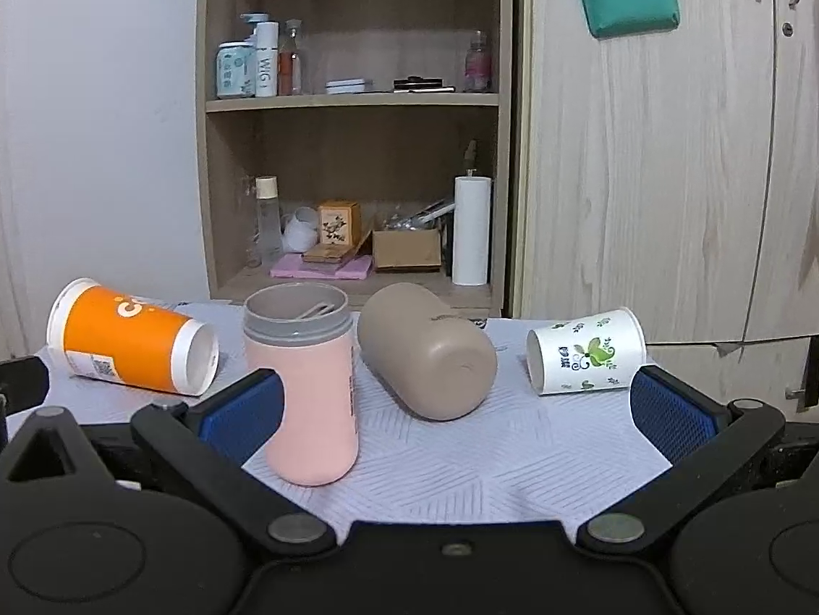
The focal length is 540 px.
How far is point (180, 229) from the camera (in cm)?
118.1
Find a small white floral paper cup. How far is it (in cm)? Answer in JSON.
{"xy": [585, 351], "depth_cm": 39.6}
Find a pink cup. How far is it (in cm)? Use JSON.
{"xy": [307, 387], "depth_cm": 27.2}
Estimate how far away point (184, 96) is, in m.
1.10
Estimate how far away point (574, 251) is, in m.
0.76
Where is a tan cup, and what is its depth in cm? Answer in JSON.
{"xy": [430, 351], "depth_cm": 35.6}
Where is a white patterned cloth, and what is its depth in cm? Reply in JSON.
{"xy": [498, 467], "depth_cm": 32.5}
